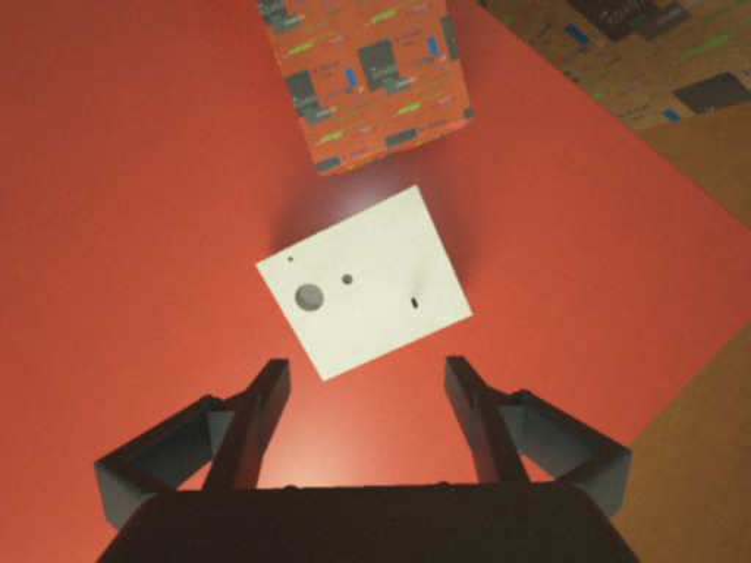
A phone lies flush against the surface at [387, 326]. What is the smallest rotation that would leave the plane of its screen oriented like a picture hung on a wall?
90°
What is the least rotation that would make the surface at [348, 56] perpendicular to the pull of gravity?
0°
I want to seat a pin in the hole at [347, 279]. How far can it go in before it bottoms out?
1.3 centimeters
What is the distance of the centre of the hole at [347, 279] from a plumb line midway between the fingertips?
2.3 centimeters
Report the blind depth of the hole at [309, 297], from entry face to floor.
2.2 centimeters
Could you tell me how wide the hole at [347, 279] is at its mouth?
1.0 centimeters
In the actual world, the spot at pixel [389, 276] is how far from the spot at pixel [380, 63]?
15.8 centimeters
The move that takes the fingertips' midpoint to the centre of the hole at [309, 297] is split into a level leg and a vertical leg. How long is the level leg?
5.3 centimeters
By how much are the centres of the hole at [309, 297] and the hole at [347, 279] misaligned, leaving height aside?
3.7 centimeters
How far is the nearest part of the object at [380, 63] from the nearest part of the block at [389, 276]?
3.1 centimeters
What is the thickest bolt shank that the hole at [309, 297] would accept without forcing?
2.6 centimeters
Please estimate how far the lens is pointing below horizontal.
76°
